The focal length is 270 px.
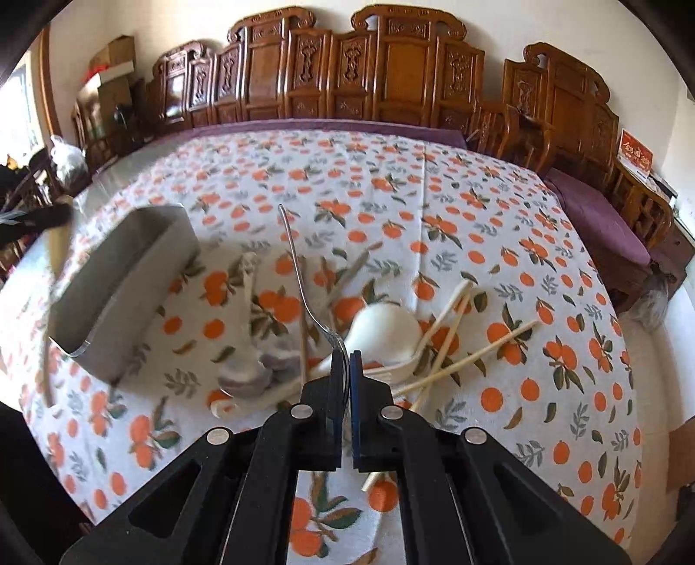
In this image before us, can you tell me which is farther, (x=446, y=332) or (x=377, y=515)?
(x=446, y=332)

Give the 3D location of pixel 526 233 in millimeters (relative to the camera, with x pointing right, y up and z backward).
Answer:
(260, 86, -316)

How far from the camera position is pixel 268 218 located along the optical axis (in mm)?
321

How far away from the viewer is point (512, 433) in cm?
15.4

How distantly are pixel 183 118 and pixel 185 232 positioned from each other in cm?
165.3

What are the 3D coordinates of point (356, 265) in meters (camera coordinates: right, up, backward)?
(0.011, 0.027, -0.265)

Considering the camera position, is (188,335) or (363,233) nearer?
(188,335)

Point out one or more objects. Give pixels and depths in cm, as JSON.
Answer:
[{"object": "white soup spoon", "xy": [382, 330], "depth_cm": 19.2}, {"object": "grey metal tray", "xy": [126, 287], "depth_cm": 18.0}, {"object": "white plastic fork", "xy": [391, 370], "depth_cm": 17.7}]

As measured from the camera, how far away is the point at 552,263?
0.277m

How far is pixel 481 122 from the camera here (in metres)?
0.772

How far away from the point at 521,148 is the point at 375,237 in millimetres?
796

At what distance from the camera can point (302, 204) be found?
1.121 feet

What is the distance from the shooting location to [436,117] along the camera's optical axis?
3.140ft

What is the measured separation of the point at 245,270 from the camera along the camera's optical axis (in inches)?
10.31

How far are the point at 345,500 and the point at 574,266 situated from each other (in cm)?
39.3

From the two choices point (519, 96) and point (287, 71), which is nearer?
point (519, 96)

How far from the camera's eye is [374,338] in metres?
0.190

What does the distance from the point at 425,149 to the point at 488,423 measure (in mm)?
533
